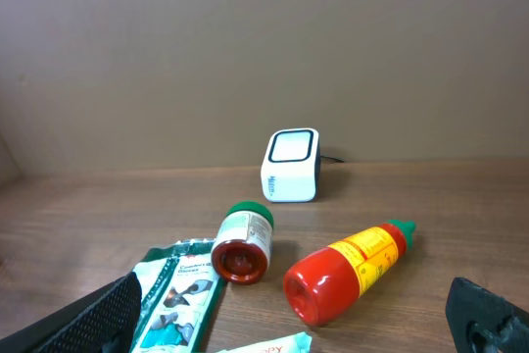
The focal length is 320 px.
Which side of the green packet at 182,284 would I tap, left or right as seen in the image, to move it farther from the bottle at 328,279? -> Right.
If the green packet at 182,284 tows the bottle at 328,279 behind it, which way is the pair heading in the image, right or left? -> Left.
